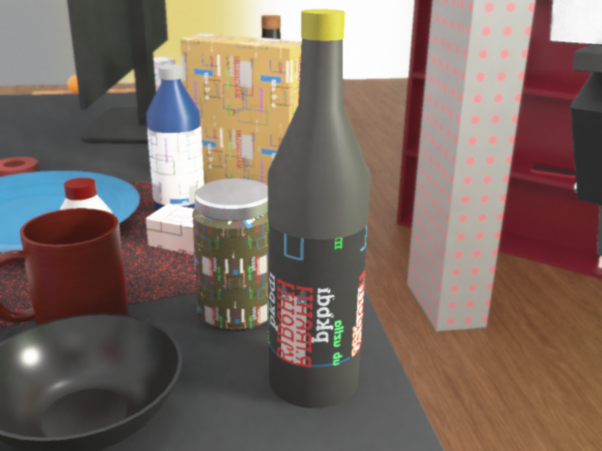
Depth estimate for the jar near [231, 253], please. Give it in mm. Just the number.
594
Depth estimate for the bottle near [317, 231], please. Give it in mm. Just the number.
471
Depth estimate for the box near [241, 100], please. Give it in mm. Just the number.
901
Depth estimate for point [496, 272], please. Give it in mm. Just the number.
2378
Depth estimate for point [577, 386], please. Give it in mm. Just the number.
1789
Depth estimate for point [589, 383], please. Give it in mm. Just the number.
1800
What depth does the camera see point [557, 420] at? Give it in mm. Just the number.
1665
